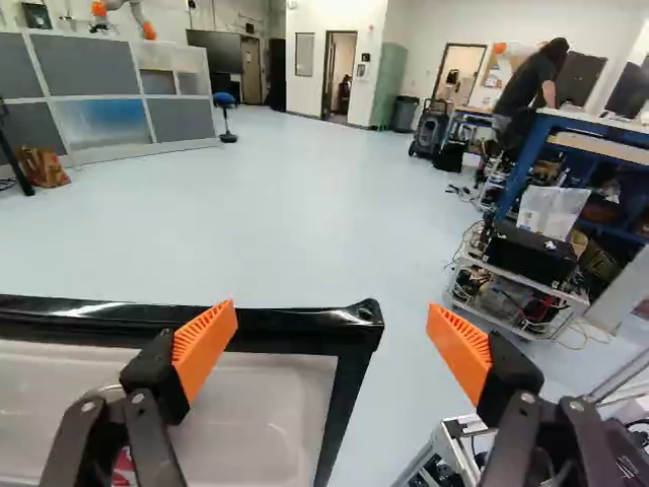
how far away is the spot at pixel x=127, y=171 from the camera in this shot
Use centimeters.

That's 252.0 cm.

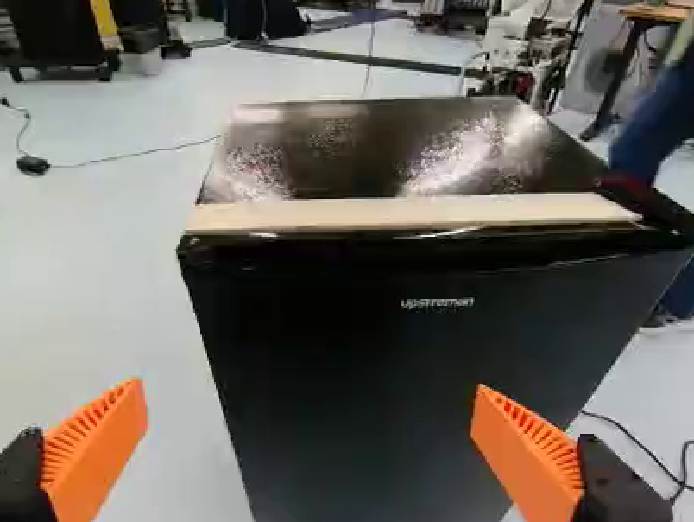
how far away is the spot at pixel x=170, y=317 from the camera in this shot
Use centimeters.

That's 136.1 cm.

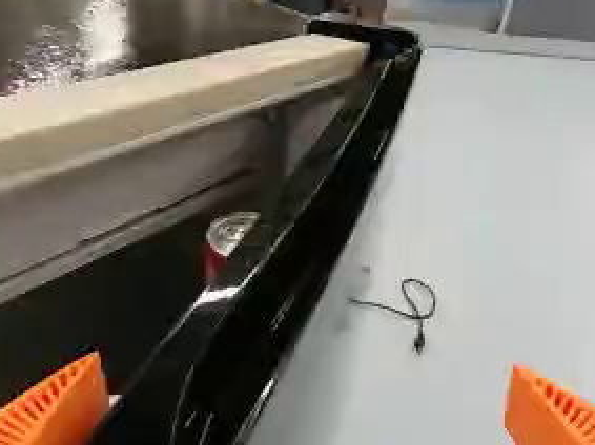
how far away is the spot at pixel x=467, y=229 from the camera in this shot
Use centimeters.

That's 171.8 cm.

